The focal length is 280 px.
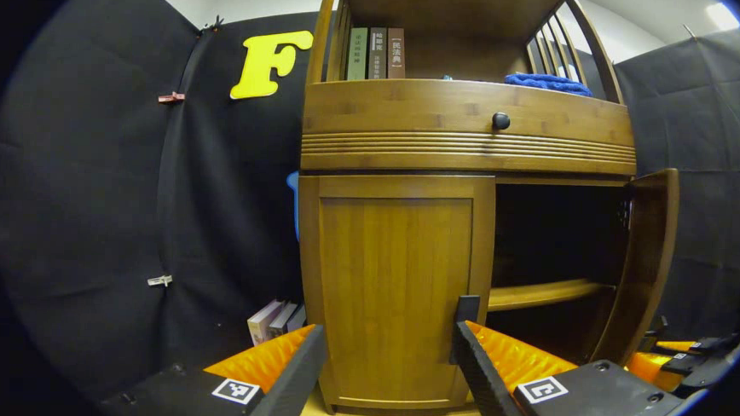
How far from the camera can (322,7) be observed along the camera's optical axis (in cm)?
39.3

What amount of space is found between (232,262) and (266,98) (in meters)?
0.646

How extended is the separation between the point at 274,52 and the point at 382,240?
0.898 m

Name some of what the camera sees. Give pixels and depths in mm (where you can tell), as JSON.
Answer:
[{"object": "blue cloth", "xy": [546, 83], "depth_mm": 395}, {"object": "round knob", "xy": [500, 120], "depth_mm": 324}, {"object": "wooden shoe cabinet", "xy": [442, 142], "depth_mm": 360}, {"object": "dark handle", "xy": [465, 317]}, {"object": "shelf", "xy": [540, 294], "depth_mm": 386}]

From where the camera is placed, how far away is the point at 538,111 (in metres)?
0.332

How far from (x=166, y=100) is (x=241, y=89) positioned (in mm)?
304

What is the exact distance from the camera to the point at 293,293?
86.8 centimetres

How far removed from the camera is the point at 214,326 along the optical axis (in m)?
0.854

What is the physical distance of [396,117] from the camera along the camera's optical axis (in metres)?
0.368

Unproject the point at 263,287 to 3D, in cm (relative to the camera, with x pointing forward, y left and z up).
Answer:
(86.3, 37.5, -31.5)

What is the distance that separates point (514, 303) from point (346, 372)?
1.067 ft

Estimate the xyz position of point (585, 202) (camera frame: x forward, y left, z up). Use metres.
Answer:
(0.458, -0.466, 0.009)

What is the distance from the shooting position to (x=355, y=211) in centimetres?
38.2

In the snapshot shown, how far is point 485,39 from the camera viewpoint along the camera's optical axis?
67.9 centimetres

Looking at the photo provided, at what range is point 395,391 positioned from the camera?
41.2 cm

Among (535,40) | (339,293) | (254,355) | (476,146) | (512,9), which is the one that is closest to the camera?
(254,355)

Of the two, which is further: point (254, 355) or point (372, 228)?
point (372, 228)

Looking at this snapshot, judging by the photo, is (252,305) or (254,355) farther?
(252,305)
